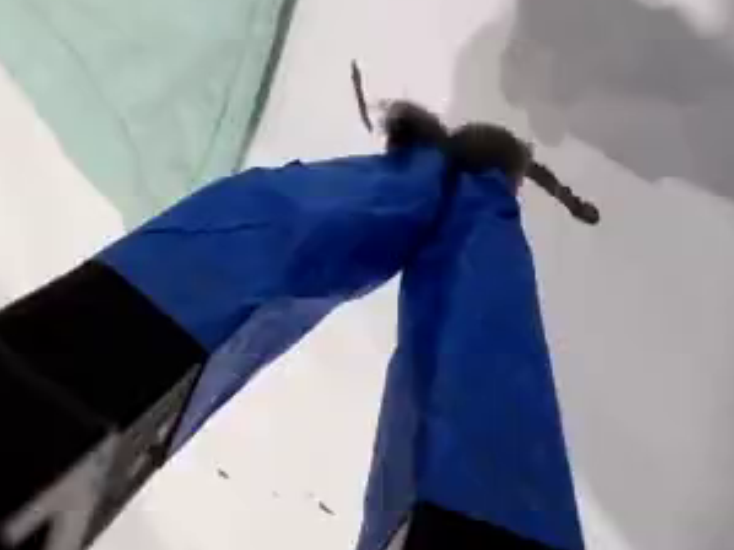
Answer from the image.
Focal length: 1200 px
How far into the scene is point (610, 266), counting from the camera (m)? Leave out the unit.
0.172
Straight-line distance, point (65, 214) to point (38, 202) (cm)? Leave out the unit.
1.4
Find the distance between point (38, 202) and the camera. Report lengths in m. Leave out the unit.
0.312
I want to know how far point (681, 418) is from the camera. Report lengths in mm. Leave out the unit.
172
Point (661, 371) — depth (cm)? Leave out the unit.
17.2
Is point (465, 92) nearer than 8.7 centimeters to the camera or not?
No
